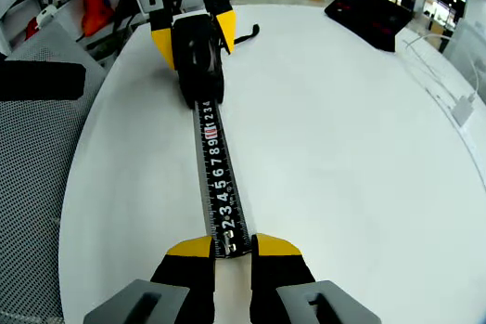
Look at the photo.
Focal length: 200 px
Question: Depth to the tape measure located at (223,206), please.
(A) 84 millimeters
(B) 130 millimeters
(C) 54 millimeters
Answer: (B) 130 millimeters

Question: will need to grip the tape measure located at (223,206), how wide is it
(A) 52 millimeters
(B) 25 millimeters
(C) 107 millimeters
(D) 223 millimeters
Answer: (B) 25 millimeters

